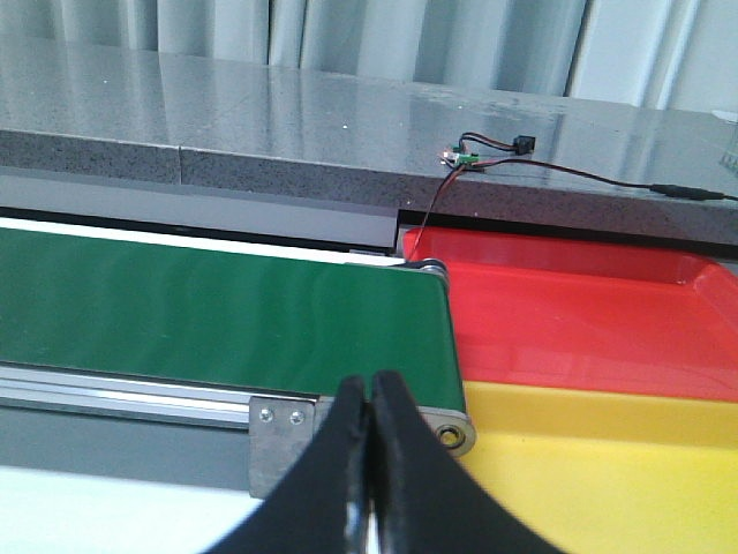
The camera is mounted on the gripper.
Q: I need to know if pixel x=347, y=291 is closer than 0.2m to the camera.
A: No.
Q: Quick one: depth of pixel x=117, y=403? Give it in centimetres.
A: About 29.0cm.
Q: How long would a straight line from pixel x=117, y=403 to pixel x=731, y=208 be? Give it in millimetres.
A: About 562mm.
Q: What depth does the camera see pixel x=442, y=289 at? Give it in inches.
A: About 15.8in.
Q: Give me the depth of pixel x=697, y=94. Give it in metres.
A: About 1.094m.
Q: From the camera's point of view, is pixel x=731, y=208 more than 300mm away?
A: Yes.
